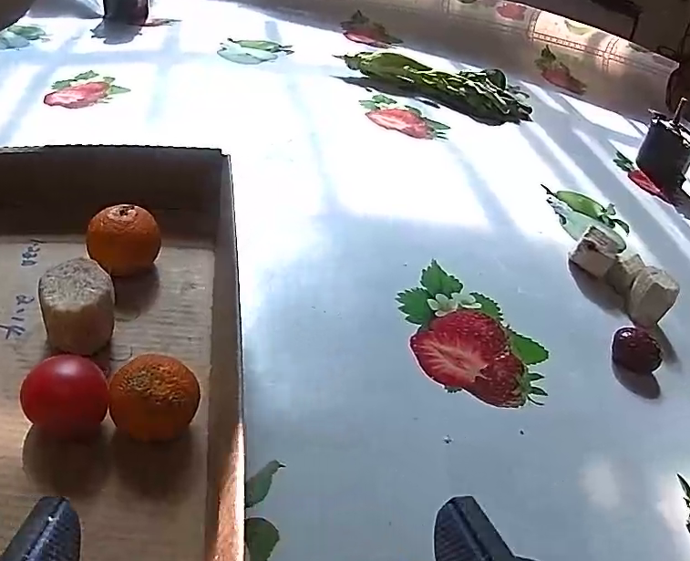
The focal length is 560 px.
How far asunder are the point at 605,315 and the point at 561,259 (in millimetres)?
50

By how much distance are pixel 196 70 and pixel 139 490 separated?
0.41m

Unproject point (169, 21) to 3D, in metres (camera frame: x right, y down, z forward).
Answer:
(-0.200, -0.322, 0.609)

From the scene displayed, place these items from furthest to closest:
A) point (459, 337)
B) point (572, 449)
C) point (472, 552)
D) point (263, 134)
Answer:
1. point (263, 134)
2. point (459, 337)
3. point (572, 449)
4. point (472, 552)

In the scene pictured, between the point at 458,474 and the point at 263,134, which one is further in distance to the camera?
the point at 263,134

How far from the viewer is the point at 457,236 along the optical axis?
1.100ft

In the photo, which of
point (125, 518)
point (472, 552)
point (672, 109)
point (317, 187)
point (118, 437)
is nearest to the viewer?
point (472, 552)

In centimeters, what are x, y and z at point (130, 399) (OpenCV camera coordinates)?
(-7.1, 3.9, 17.3)

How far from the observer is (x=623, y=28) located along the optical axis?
130.1 cm

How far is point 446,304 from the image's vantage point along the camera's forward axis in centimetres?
28.4

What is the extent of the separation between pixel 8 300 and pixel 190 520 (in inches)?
5.41

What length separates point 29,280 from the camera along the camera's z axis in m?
0.23

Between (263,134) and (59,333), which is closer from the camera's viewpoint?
(59,333)

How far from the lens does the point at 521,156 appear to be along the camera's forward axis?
1.504 ft

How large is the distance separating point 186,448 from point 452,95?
43.6cm

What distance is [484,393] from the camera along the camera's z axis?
24.3 cm

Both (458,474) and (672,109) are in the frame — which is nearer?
(458,474)

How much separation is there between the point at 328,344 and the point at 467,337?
0.07 meters

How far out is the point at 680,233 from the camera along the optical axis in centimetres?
43.1

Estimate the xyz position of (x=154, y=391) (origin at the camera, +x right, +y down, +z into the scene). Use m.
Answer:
(-0.063, 0.036, 0.175)

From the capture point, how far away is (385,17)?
0.68 meters

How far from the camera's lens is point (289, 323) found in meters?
0.25

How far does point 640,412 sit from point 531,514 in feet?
0.33
